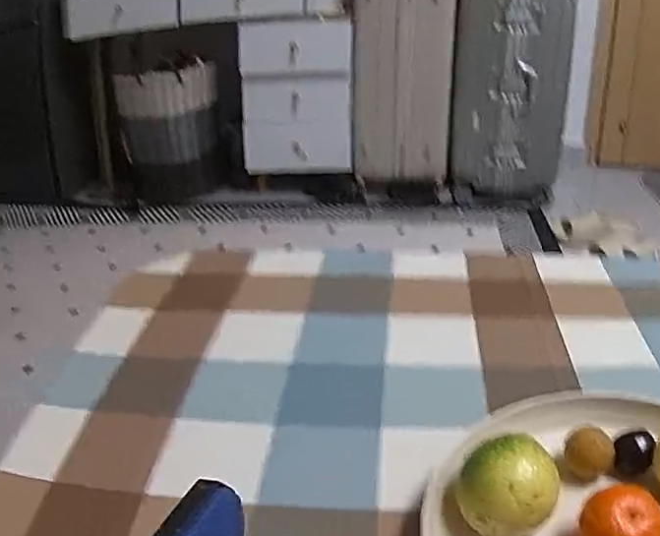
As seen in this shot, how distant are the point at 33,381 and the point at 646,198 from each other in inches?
77.08

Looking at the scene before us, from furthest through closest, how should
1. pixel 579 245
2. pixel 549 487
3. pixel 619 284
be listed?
pixel 579 245
pixel 619 284
pixel 549 487

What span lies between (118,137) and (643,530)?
2157 millimetres

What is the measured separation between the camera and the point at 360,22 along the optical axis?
1.681m

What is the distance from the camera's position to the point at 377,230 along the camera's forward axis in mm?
1719

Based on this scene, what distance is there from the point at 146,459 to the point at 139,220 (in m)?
1.652

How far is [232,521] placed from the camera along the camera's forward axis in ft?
0.362

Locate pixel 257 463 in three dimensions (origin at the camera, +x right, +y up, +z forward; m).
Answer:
(-0.045, -0.108, 0.330)

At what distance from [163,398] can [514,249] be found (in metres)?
1.332

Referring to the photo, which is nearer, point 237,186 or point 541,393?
point 541,393

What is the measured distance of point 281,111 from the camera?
1.845 meters

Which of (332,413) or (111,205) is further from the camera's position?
(111,205)

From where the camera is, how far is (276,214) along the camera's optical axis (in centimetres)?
184.8

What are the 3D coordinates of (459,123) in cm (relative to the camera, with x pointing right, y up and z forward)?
(37.8, 44.1, 177.2)

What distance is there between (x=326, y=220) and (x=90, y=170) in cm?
104.9

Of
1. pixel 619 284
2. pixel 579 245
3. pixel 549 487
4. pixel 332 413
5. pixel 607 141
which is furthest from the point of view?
pixel 607 141

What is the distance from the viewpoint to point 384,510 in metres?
0.294

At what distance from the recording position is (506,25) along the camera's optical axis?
5.240 feet

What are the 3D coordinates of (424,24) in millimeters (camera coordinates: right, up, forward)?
(242, 710, 1651)

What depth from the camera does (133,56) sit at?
215.8 cm

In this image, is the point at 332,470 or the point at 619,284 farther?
the point at 619,284

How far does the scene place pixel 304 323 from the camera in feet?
1.513

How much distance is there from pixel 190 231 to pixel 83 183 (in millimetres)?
691
